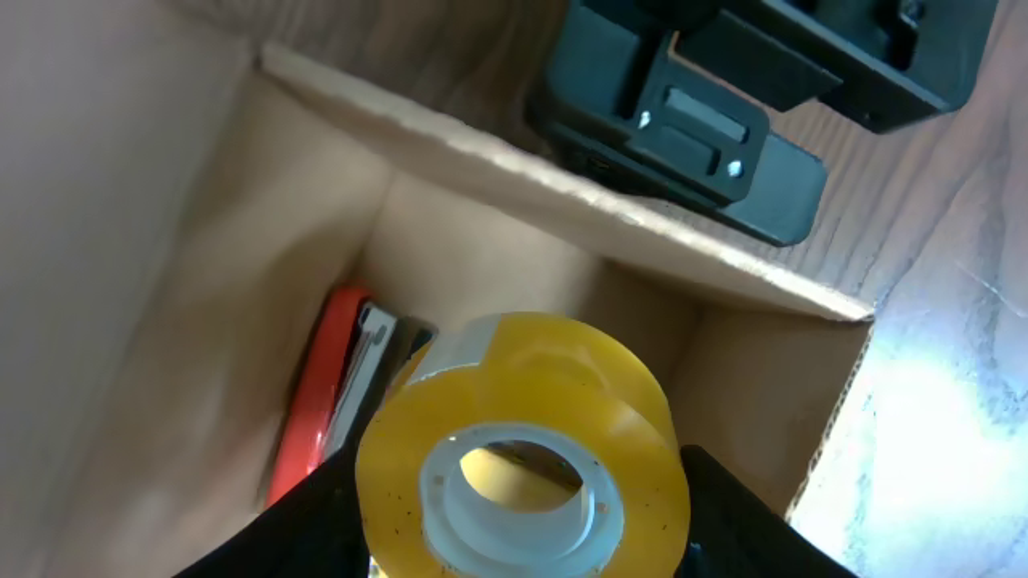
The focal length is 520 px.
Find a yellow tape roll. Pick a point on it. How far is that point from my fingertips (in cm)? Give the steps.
Where the fingertips would meet: pixel (512, 474), depth: about 9.5 cm
Yellow tape roll: pixel (526, 378), depth: about 7.6 cm
Forward = object depth - fingertip depth = 7.6 - 9.5 = -1.9 cm
Right of the fingertips: about 0.2 cm
Down from the fingertips: about -2.1 cm
Straight-line distance = sqrt(forward^2 + right^2 + down^2) = sqrt((-1.9)^2 + 0.2^2 + (-2.1)^2) = 2.8 cm
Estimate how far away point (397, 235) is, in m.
0.20
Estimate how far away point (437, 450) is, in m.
0.08
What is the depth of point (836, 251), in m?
0.20
